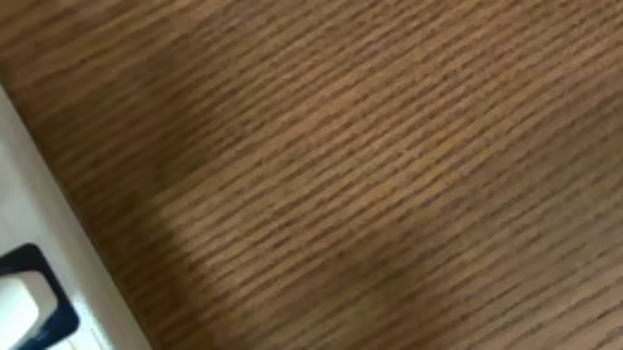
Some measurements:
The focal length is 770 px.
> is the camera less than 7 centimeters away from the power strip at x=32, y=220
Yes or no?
no
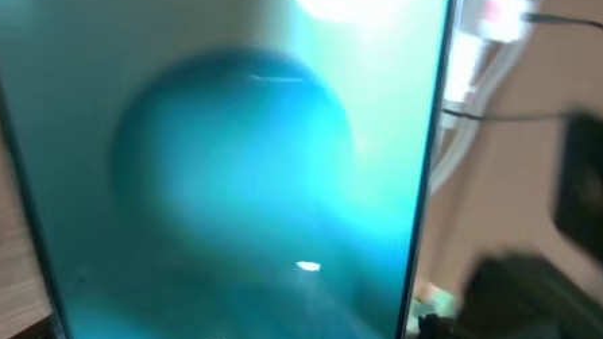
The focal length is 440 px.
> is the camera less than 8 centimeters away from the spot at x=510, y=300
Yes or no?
no
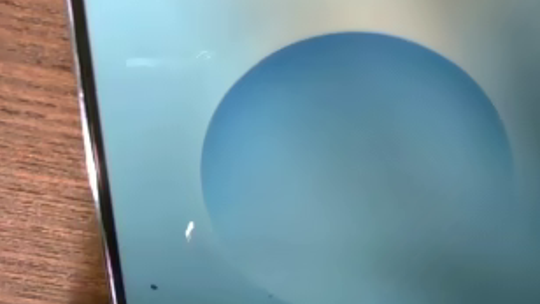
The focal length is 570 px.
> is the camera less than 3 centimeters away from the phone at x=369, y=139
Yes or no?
no
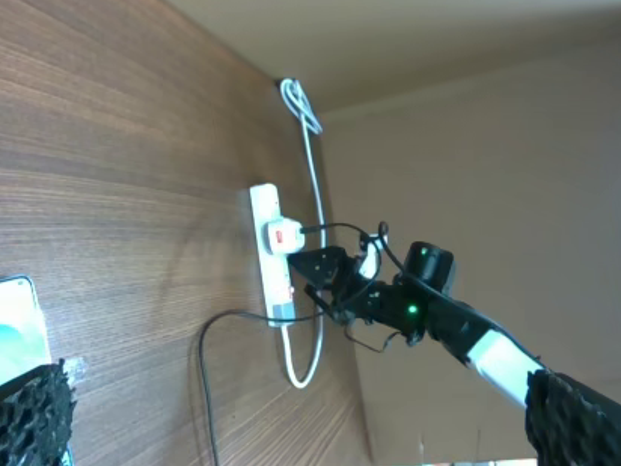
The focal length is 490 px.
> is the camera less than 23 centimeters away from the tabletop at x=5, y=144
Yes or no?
no
